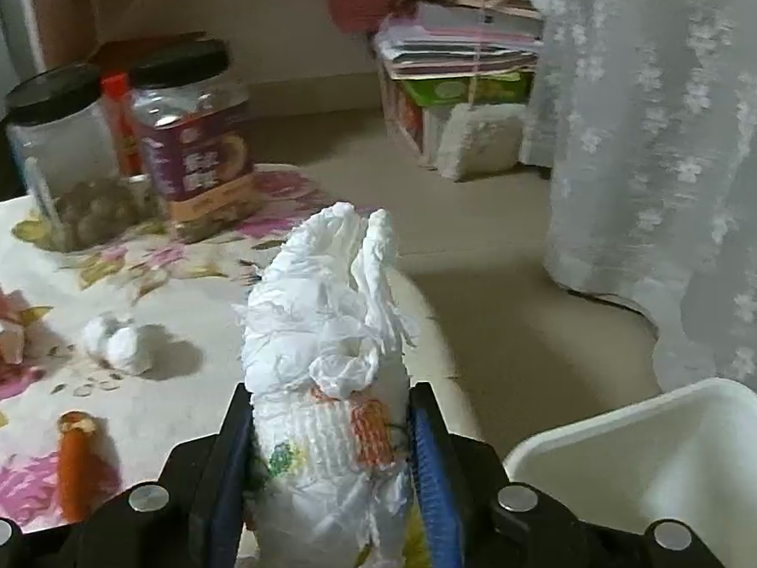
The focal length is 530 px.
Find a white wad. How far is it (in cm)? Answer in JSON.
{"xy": [329, 489], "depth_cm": 9.2}
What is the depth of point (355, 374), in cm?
9.9
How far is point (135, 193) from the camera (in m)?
0.503
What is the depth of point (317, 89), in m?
1.329
